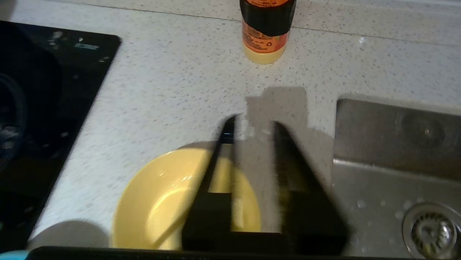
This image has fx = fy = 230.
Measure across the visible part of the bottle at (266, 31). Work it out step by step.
Actual size ≈ 5.0 cm
Edges: (242, 31), (289, 31)
Size in pixels = 289 - 242 = 47 px
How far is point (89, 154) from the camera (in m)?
0.256
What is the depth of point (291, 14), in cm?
23.4
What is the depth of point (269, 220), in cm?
21.6
